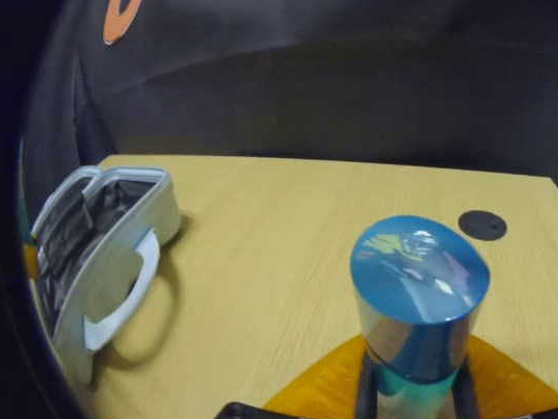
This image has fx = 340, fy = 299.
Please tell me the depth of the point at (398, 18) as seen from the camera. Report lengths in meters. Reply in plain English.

About 0.42 m.

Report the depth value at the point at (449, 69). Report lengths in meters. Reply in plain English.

The point at (449, 69) sits about 0.43 m away.

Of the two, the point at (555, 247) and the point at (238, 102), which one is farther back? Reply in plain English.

The point at (238, 102) is further.

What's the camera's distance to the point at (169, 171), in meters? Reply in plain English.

Estimated at 0.62 m.

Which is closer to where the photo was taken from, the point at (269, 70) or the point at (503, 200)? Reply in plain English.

The point at (503, 200) is closest.

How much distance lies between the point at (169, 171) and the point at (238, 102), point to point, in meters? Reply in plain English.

Somewhere around 0.19 m.

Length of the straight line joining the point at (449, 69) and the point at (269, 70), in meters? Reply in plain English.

Just about 0.30 m.

